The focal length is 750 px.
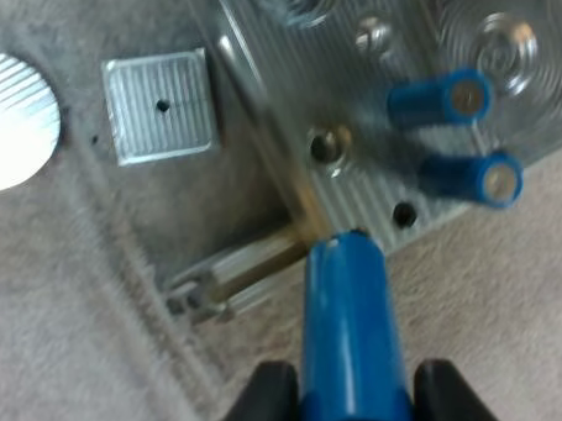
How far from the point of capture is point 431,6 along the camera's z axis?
0.29 m

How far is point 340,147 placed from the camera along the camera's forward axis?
0.28 meters

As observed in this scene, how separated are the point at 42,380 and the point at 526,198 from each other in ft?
0.79

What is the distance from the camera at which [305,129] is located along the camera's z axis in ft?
0.92

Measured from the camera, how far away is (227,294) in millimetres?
314

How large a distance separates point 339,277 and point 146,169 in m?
0.20

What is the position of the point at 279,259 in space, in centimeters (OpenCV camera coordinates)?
(-0.1, 2.1, 31.7)

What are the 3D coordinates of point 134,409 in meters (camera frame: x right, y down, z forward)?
(-0.063, 0.085, 0.329)

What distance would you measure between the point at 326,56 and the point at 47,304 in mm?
153

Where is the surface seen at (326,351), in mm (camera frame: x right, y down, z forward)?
(7, 21, 110)

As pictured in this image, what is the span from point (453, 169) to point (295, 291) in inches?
4.22

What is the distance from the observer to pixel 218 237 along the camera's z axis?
33.3cm

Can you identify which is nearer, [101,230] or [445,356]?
[101,230]

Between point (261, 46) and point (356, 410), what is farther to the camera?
point (261, 46)

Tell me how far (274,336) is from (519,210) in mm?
137

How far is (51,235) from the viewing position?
0.32 meters

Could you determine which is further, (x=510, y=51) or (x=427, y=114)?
(x=510, y=51)

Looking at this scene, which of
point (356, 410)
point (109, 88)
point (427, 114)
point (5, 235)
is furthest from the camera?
point (5, 235)

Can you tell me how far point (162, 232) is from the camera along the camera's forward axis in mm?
326

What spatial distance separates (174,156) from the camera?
325 millimetres

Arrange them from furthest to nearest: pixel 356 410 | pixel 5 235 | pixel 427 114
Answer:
1. pixel 5 235
2. pixel 427 114
3. pixel 356 410

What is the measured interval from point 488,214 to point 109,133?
184 mm

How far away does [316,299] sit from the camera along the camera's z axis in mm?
128
